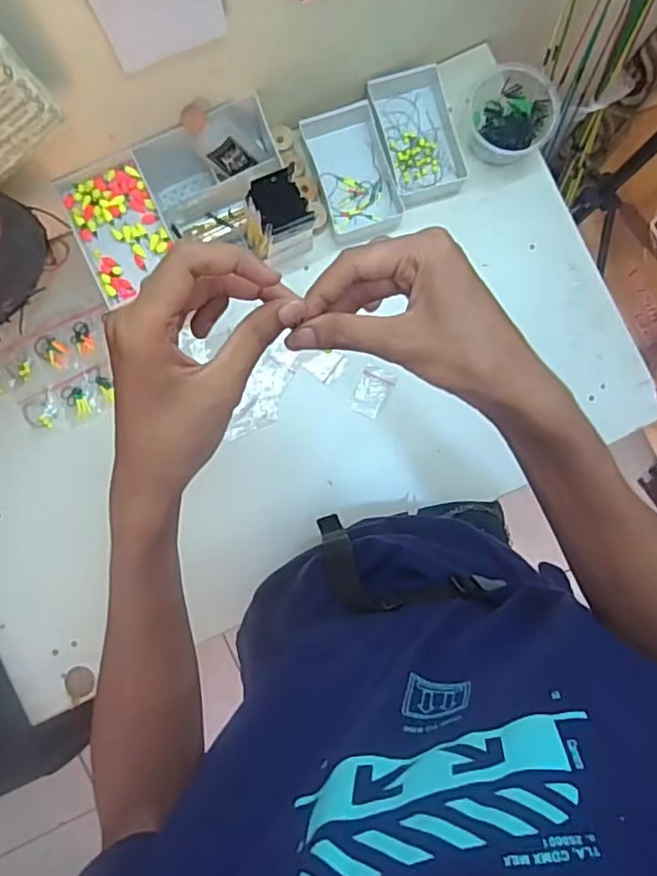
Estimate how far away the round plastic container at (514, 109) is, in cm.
72.9
